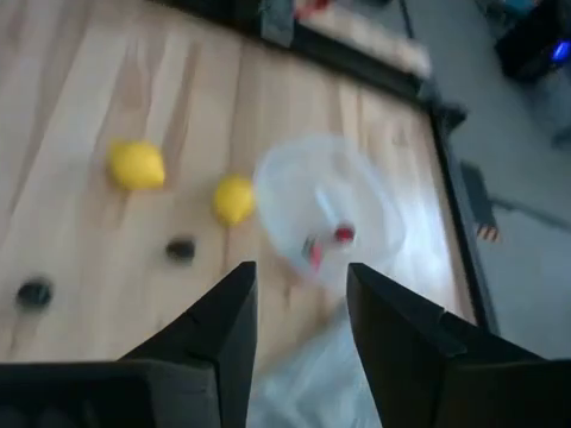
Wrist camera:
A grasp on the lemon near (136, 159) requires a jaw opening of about 4.8 cm.
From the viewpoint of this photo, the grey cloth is 33.8 cm away.
